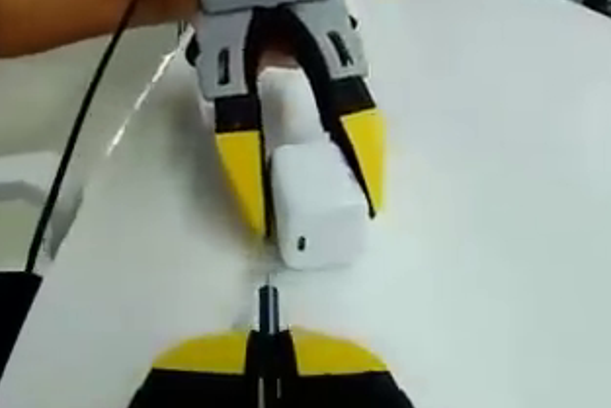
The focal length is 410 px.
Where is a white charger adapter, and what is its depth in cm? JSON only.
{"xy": [317, 198], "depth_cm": 16.8}
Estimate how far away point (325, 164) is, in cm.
18.3
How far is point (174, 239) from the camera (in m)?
0.191
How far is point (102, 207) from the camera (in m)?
0.210
